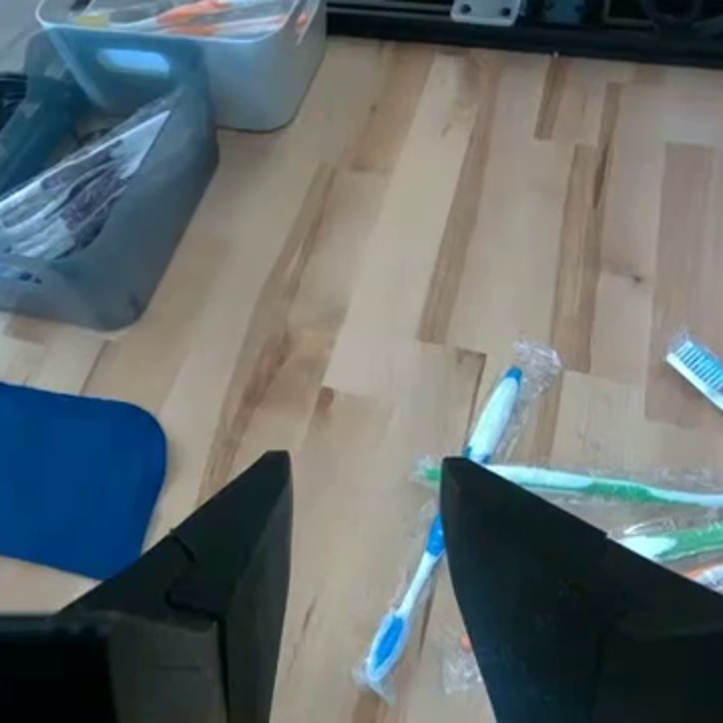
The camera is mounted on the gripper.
Project the fingertip-to-blue-and-white toothbrush @ (691, 358) vector onto the approach axis: how long is it, in centimeters? A rough figure will do. Answer in JSON. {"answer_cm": 24}
how far forward along the approach axis is the grey plastic bin @ (264, 67) relative to the finger tips
[centimeters] A rough figure will do. Answer in JSON. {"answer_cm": 39}
Tell me how to nudge the arm so it's aiming right at the grey plastic bin @ (264, 67). [centimeters] A rough figure will do. Answer in JSON. Count right and down as positive. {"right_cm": -4, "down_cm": -10}
